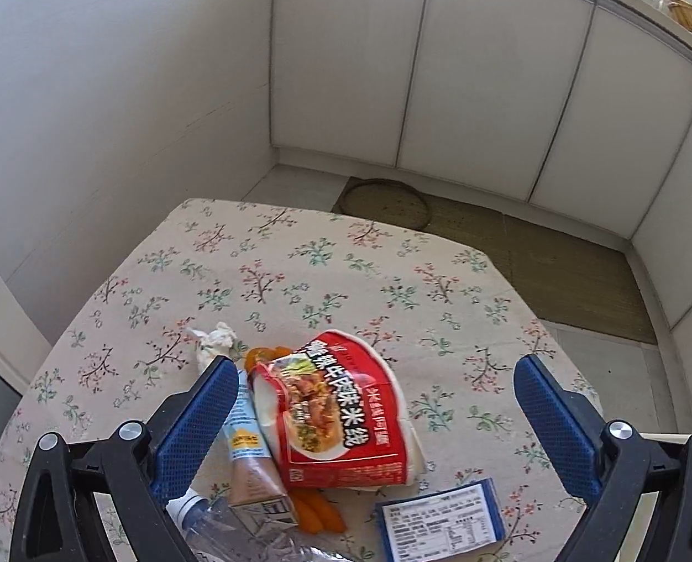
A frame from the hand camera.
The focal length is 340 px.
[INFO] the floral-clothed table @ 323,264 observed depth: 388 millimetres
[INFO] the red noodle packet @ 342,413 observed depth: 203 millimetres
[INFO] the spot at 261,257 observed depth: 390 millimetres
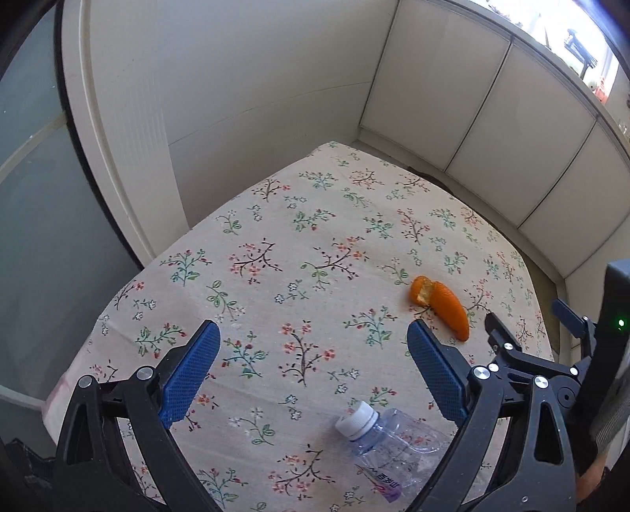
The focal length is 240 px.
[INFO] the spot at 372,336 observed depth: 228 millimetres
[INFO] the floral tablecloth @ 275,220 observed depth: 287 millimetres
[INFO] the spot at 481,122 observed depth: 598 millimetres
